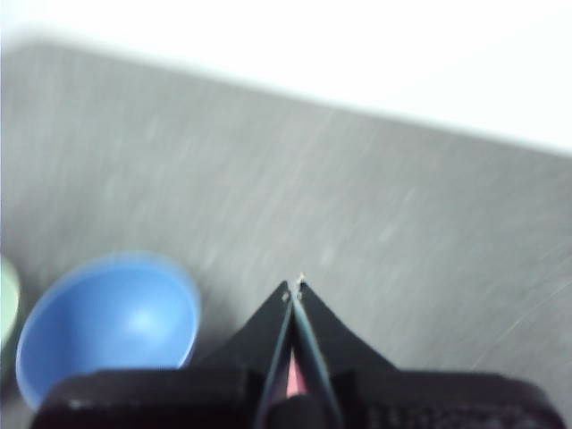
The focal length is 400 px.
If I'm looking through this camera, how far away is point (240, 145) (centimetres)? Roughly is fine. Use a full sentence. The camera is separated from point (240, 145) by 62 centimetres.
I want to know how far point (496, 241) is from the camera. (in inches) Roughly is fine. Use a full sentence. Looking through the camera, point (496, 241) is about 20 inches away.
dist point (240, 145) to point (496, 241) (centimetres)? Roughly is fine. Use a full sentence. The distance from point (240, 145) to point (496, 241) is 38 centimetres.
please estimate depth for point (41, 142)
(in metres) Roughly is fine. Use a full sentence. The camera is separated from point (41, 142) by 0.61 metres.
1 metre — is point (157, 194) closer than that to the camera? yes
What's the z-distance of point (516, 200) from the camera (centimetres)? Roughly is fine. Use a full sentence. Looking through the camera, point (516, 200) is about 56 centimetres away.
